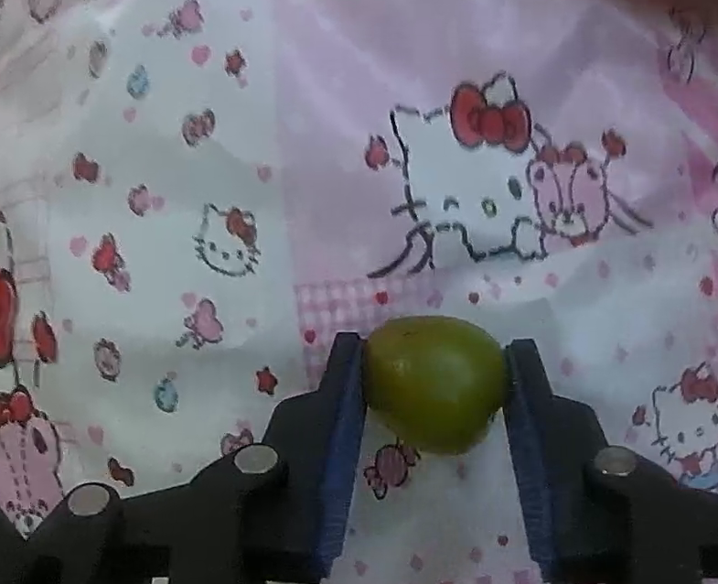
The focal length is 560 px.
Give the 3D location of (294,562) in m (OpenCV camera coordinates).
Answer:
(-0.010, 0.037, 0.071)

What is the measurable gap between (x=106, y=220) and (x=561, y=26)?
0.14 metres

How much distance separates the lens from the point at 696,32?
145 millimetres

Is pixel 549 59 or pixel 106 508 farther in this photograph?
pixel 549 59

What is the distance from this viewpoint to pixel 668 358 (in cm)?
13.8

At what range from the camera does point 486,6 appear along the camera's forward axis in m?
0.15

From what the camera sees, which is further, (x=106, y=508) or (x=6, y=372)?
(x=6, y=372)

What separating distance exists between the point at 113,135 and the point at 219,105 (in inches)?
1.24

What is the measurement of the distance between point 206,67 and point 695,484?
0.18 meters

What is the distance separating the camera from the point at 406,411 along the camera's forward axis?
110 mm

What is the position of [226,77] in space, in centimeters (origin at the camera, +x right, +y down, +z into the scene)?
(-3.6, -5.6, 13.9)

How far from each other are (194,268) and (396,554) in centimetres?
9.1

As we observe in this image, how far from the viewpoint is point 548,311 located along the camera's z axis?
0.14 metres

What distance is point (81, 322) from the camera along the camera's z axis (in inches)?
5.57

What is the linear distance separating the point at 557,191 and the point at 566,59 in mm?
41

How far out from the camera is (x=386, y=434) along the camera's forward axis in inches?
5.69

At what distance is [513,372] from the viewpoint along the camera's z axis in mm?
107

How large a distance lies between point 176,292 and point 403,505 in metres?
0.08

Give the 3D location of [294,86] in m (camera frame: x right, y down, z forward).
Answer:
(-0.018, -0.054, 0.142)

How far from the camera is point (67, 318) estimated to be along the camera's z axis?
0.14 m
